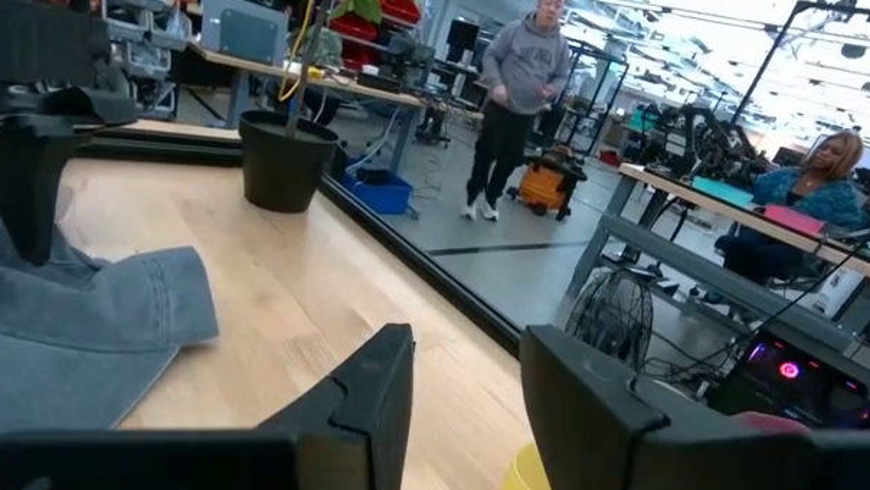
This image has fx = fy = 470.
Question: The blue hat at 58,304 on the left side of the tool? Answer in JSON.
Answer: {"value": true}

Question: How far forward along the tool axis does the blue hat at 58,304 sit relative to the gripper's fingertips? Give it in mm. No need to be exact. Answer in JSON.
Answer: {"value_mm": 125}

